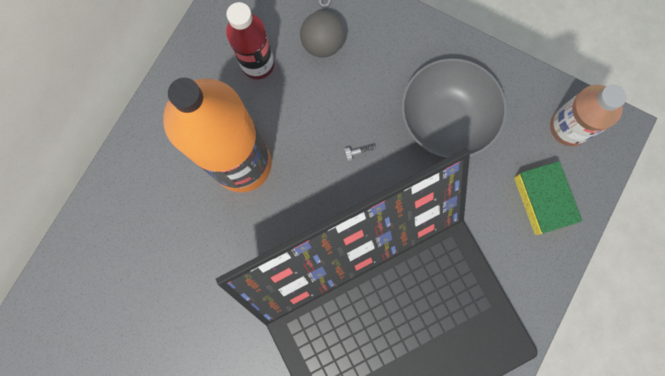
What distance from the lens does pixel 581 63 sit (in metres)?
1.579

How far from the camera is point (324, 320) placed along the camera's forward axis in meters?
0.779

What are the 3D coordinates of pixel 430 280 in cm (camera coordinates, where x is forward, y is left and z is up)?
(78.7, -13.8, -13.0)

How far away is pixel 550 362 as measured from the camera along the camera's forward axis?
1.442m

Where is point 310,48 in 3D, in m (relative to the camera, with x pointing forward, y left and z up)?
(0.815, 0.033, 0.204)

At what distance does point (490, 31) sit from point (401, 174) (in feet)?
3.118

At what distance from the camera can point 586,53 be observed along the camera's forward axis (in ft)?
5.194

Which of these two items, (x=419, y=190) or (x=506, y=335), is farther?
(x=506, y=335)

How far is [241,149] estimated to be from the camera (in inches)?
24.95

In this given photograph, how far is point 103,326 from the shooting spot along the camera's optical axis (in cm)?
79.6

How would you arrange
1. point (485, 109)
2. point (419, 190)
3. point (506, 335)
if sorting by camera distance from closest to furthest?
point (419, 190) → point (506, 335) → point (485, 109)

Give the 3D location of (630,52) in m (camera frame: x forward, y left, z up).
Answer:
(1.581, -0.842, 0.384)

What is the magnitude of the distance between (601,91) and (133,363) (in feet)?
2.375

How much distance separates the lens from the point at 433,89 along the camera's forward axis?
0.836 metres

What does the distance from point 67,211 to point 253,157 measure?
328 mm

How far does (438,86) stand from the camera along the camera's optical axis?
0.835 meters

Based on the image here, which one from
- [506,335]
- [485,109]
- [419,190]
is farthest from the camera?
[485,109]

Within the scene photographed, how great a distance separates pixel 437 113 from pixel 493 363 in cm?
36.5

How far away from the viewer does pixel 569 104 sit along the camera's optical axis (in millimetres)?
766

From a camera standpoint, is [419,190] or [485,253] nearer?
[419,190]

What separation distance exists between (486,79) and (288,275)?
401 mm

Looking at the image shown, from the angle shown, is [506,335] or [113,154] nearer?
[506,335]

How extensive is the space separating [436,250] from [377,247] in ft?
0.349
